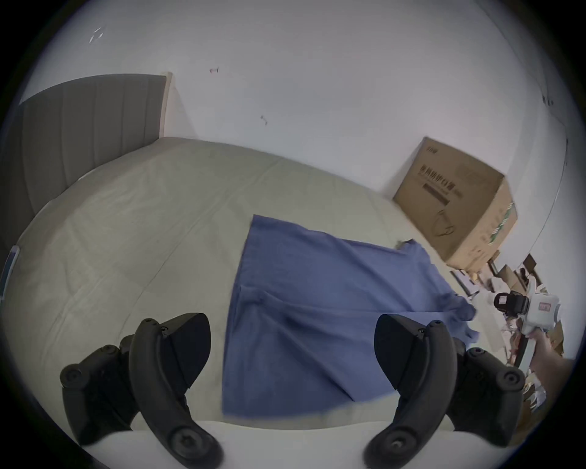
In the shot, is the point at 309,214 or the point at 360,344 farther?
the point at 309,214

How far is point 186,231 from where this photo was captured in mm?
273

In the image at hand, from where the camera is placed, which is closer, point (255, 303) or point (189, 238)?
point (255, 303)

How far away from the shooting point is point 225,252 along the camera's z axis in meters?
0.271

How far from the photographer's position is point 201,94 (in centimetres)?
61.6

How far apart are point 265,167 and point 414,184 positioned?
87.5 centimetres

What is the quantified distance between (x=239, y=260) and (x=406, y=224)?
0.785 metres

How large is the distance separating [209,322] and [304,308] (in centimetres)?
13.1

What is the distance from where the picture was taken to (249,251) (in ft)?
0.940

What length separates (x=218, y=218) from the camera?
32.9cm

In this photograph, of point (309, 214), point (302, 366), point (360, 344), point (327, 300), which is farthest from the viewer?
point (309, 214)

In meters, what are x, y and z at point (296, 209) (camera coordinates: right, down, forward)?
(0.009, -0.068, 0.455)

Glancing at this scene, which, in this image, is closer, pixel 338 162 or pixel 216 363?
pixel 216 363

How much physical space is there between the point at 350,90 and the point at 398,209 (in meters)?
0.714

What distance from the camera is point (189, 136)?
0.750m

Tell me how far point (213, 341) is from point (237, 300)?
0.065 metres

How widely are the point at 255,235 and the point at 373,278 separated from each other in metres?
0.261

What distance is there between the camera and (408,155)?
85.9 centimetres

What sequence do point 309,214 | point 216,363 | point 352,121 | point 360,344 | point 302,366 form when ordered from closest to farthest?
point 216,363 < point 302,366 < point 360,344 < point 309,214 < point 352,121

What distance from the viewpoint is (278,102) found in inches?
27.24

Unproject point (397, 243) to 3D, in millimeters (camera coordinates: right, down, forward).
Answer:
(348, 26, 515)

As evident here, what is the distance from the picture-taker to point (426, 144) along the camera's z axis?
768mm

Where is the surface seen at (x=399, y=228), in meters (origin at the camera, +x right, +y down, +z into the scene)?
(0.435, -0.027, 0.629)
